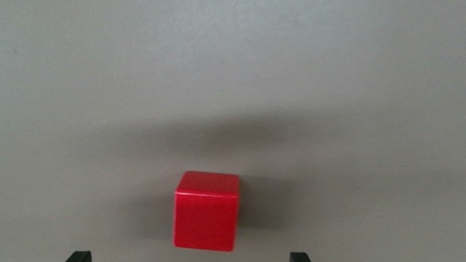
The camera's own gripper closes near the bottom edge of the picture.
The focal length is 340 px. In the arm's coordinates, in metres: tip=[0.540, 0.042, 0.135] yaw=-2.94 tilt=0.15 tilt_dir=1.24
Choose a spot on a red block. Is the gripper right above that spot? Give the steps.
Red block: pixel (207, 196)
Going straight down, the gripper lands at: (209, 187)
Error right in the picture ~ -0.001 m
Error up in the picture ~ -0.005 m
Picture right, in the arm's axes = (cos(yaw), sin(yaw)) = (cos(-2.94), sin(-2.94)) = (-0.980, -0.200)
Picture up, in the arm's axes = (-sin(yaw), cos(yaw)) = (0.200, -0.980)
Move = error right * picture right + error up * picture up = -0.001 * (-0.980, -0.200) + (-0.005) * (0.200, -0.980) = (0.000, 0.005) m
Target = tip + move = (0.540, 0.042) + (0.000, 0.005) = (0.540, 0.047) m
Length of the move = sqrt(0.000**2 + 0.005**2) = 0.005 m
Lined up (within 0.02 m)? 0.005 < 0.02, so yes
